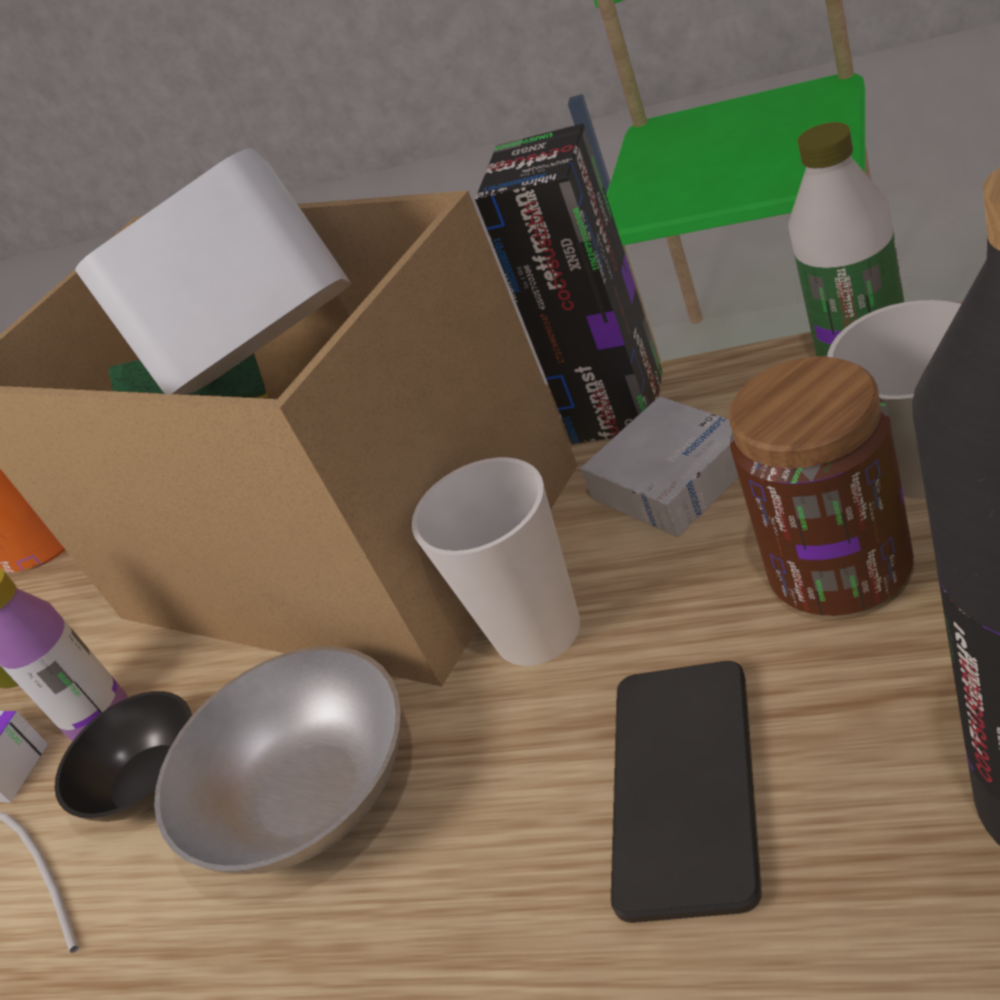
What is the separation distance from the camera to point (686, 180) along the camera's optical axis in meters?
2.005

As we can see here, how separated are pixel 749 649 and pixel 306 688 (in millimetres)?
267

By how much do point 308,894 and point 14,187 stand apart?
4.057 m

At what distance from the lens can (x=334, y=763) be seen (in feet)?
2.268

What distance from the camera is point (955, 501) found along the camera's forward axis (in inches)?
15.41

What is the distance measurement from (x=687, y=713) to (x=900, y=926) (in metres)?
0.154

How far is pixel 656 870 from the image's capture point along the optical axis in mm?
563

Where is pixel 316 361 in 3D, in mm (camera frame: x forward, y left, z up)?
(602, 94, 71)

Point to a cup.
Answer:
(508,568)

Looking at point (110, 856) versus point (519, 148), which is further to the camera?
point (519, 148)

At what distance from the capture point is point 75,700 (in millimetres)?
766

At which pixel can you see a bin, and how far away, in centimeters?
(213,273), 66.2 centimeters

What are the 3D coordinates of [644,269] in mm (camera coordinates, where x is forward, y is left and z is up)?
(2746, -338, 538)

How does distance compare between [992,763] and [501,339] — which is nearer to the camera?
[992,763]

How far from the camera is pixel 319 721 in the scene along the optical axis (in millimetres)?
715

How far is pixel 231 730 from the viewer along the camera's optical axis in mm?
714

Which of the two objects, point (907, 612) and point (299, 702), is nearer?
point (907, 612)

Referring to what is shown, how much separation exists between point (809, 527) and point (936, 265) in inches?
77.51

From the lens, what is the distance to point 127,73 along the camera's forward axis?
3713 mm
